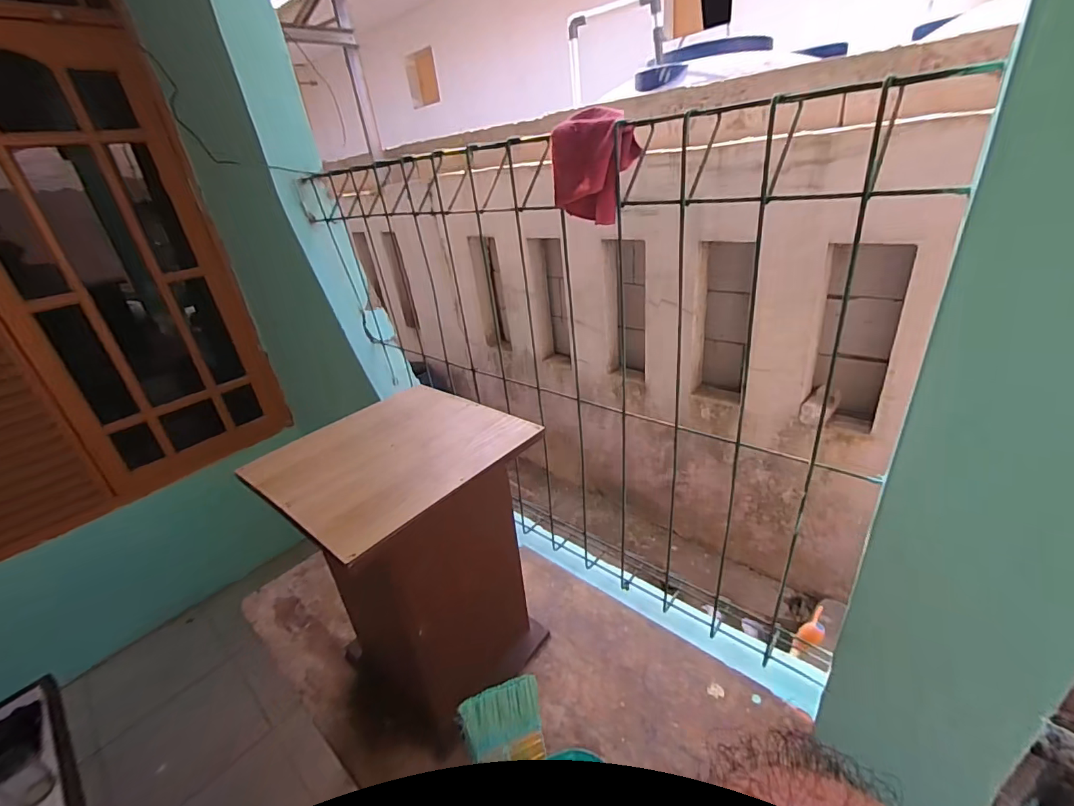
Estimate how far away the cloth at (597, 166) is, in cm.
70.2
